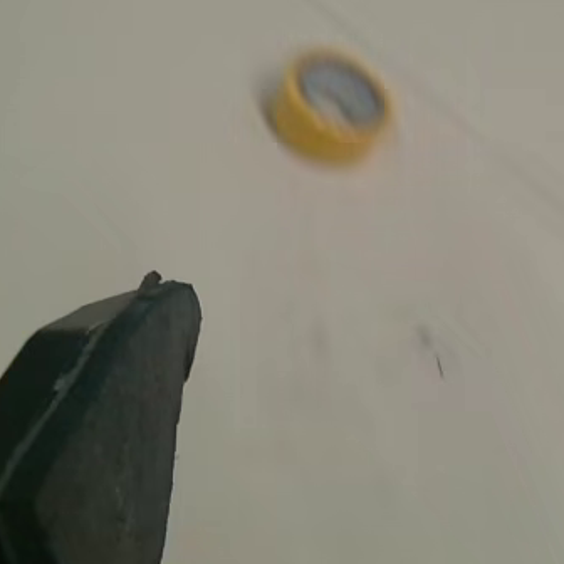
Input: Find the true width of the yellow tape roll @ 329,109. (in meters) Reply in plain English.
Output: The width across the yellow tape roll @ 329,109 works out to 0.042 m.
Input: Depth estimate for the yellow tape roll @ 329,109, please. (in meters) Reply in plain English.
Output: The camera is separated from the yellow tape roll @ 329,109 by 0.254 m.
